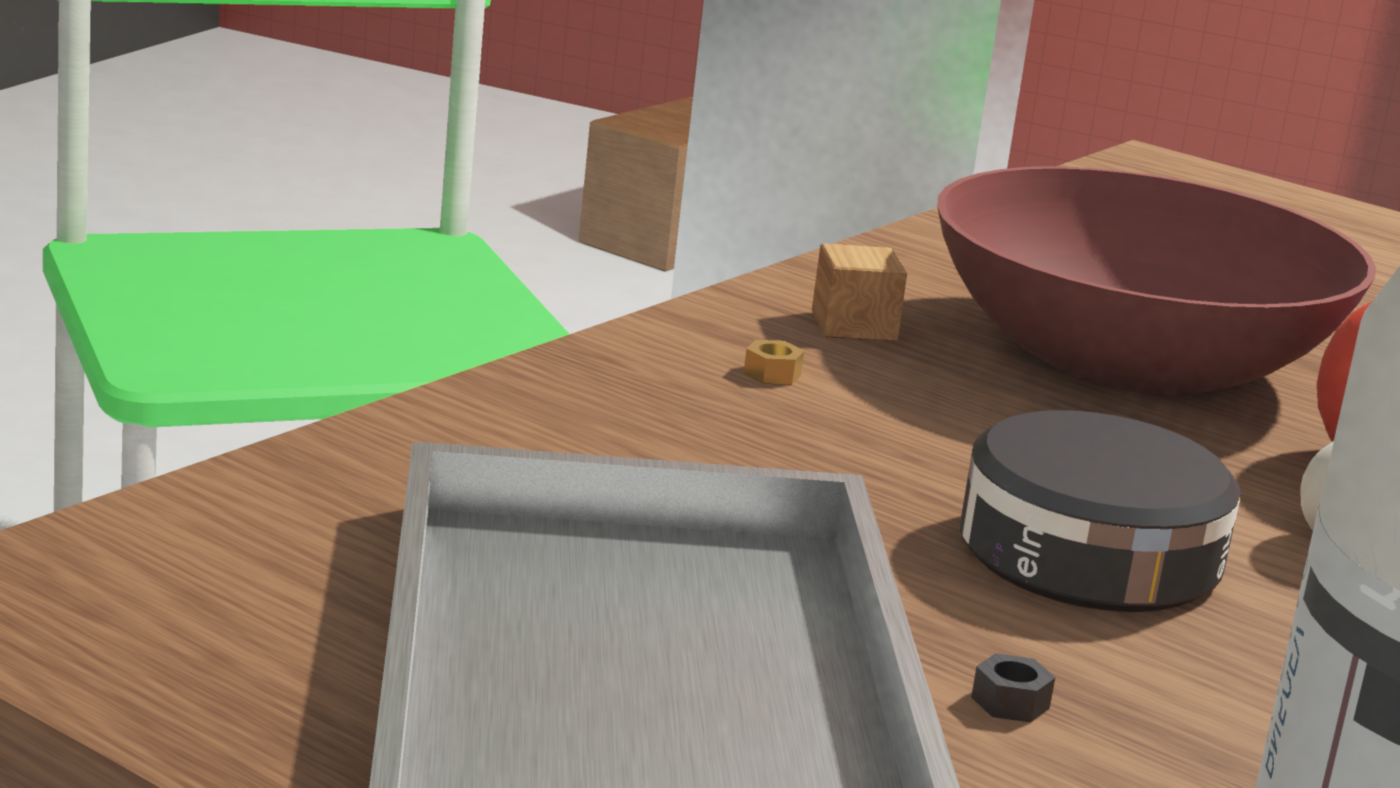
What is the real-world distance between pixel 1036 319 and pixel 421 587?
29.5cm

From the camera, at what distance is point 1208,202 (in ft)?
3.27

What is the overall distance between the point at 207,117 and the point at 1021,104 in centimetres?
149.4

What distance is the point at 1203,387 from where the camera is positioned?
0.90m

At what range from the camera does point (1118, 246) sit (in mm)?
1002

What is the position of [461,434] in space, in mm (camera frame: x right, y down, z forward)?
(-80, 14, 802)

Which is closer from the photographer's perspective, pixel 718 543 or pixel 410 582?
pixel 410 582

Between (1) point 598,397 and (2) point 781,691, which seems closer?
(2) point 781,691

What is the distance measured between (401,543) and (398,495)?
0.281 ft

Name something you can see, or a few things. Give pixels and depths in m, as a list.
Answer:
- bowl (1150, 258): 1.000 m
- nut (1013, 687): 0.654 m

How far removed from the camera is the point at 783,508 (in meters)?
0.74

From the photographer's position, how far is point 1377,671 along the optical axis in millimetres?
406

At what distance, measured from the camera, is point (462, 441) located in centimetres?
79.7

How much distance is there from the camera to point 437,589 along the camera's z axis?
68.6 cm

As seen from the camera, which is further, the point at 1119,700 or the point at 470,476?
the point at 470,476

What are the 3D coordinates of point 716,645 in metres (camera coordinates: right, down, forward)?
(0.005, 0.071, 0.673)

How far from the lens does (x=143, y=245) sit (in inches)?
89.73
